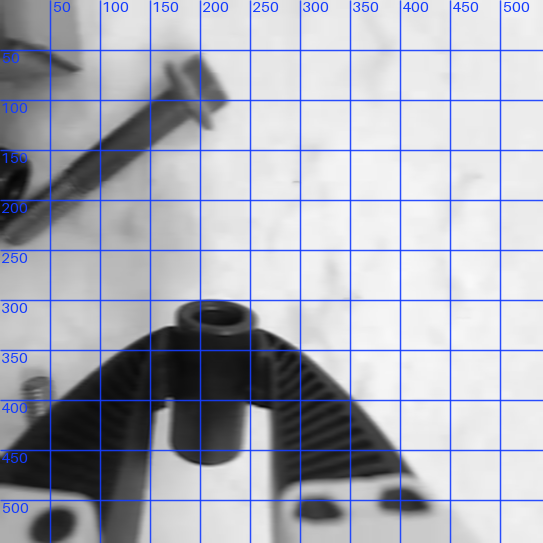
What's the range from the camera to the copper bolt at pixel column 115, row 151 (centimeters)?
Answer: 13.6 centimetres
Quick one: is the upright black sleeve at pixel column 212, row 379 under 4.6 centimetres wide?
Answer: yes
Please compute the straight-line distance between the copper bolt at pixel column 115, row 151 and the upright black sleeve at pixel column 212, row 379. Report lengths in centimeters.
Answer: 6.5 centimetres
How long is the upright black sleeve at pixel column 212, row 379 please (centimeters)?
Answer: 4.1 centimetres
